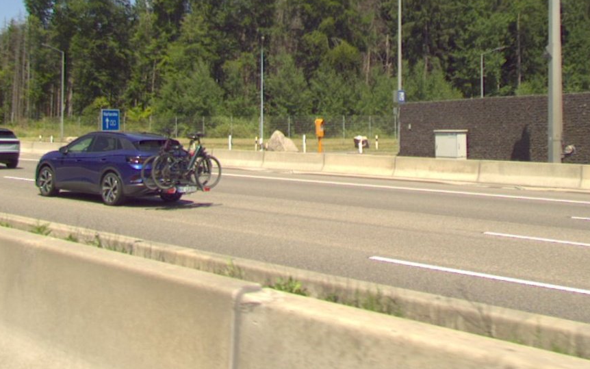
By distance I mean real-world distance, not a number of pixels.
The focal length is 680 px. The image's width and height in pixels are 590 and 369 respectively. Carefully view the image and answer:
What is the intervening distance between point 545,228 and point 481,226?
3.82ft

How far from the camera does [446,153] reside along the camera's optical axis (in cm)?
2928

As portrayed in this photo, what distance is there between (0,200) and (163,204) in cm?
522

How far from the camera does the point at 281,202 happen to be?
13.4 meters

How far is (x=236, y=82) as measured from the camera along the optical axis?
71909 millimetres

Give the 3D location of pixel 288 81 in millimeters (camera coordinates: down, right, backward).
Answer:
(-10135, -633, -68886)

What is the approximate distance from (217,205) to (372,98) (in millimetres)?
61759

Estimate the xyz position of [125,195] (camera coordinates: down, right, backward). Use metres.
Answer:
(0.21, -3.58, -14.57)

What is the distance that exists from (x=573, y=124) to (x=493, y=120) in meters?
3.44

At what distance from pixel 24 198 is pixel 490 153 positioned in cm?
1886

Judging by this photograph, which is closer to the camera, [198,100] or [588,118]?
[588,118]

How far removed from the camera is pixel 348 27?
74044mm

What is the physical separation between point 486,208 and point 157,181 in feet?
25.9

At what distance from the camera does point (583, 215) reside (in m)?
15.5

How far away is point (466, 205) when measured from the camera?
17.4 m

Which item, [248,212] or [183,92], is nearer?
[248,212]

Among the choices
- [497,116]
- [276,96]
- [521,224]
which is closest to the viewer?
[521,224]

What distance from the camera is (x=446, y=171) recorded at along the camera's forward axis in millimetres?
24971

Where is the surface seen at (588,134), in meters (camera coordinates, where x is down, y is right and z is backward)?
(-1.82, 10.86, -25.33)

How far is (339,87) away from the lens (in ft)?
228

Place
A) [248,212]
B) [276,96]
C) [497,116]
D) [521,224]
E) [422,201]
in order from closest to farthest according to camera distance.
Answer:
[521,224] → [248,212] → [422,201] → [497,116] → [276,96]

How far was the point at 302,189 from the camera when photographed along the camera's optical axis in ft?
45.3

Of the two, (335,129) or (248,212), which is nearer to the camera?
(248,212)
